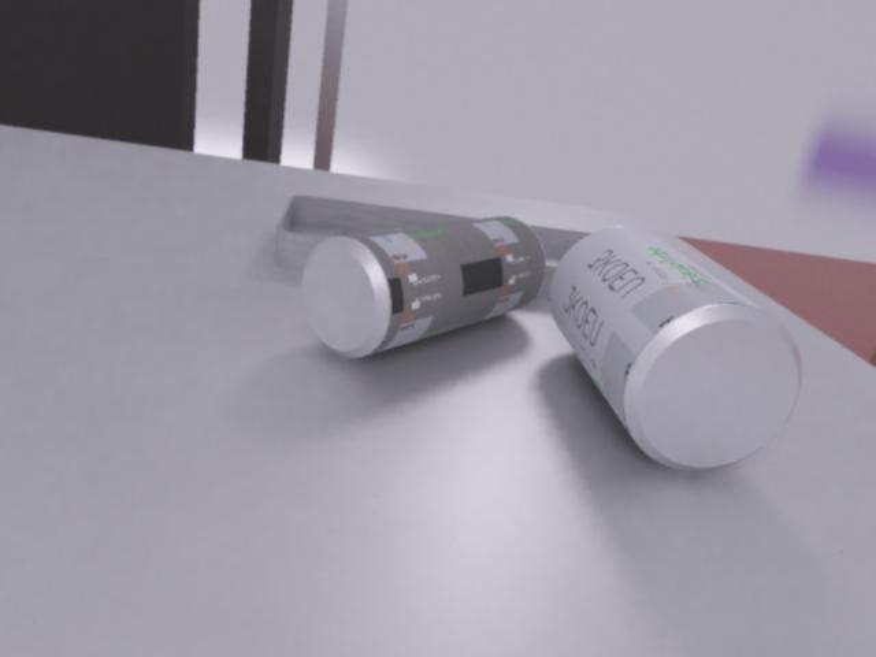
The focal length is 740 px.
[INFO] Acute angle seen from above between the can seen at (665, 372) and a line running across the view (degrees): 84 deg
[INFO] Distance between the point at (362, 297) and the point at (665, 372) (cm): 12.4 cm
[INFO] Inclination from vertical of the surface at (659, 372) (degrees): 0 deg
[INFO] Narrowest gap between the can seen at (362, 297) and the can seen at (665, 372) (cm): 1.9 cm
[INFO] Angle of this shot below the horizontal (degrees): 20 deg
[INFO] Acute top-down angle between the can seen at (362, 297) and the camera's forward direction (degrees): 36 deg
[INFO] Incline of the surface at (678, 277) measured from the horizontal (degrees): 14 deg
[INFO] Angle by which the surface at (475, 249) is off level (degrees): 43 deg
